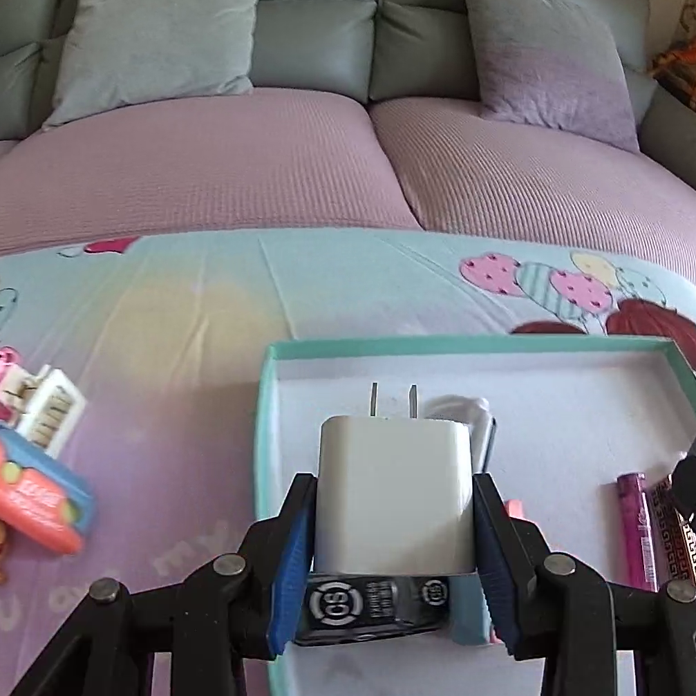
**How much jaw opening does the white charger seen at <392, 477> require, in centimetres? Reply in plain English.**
My estimate is 3.9 cm.

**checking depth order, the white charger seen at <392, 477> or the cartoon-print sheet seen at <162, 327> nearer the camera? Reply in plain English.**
The white charger sits closer.

